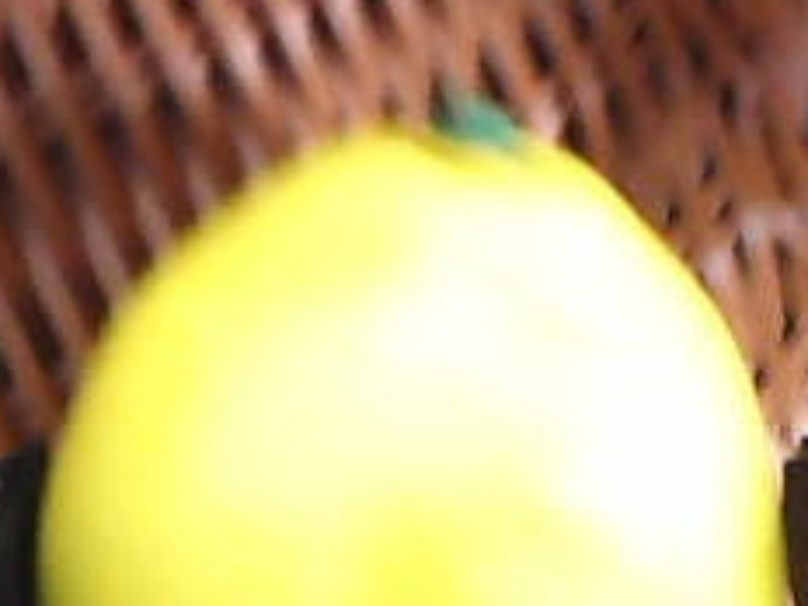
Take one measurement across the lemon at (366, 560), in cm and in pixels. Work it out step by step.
Physical size ≈ 5.6 cm
Opposite edges: (40, 560), (781, 560)
Size in pixels = 781 − 40 = 741 px
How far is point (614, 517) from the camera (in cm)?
11.0
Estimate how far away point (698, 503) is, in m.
0.115
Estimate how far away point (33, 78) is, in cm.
14.5
